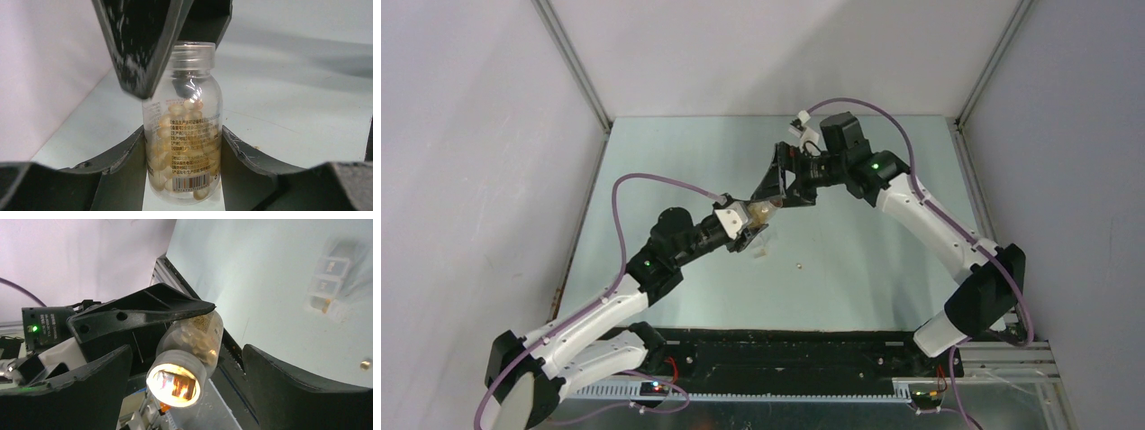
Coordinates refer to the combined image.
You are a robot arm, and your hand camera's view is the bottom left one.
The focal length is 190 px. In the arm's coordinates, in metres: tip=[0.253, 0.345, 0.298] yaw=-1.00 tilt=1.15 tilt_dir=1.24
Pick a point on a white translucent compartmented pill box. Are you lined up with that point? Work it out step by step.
White translucent compartmented pill box: pixel (329, 278)
Going straight down, the gripper lands at: (187, 346)
Error right in the image ≈ 0.005 m
Error up in the image ≈ 0.080 m
Image right, in the arm's axes = (cos(yaw), sin(yaw)) = (cos(-1.00), sin(-1.00)) = (0.540, -0.841)
Image up, in the arm's axes = (-sin(yaw), cos(yaw)) = (0.841, 0.540)
Move = error right × image right + error up × image up = 0.005 × (0.540, -0.841) + 0.080 × (0.841, 0.540) = (0.070, 0.039) m
Target = tip + move = (0.253, 0.345) + (0.070, 0.039) = (0.323, 0.384) m
Distance to move = √(0.070² + 0.039²) = 0.080 m
Lined up (within 0.02 m)? 0.080 ≥ 0.02, so no
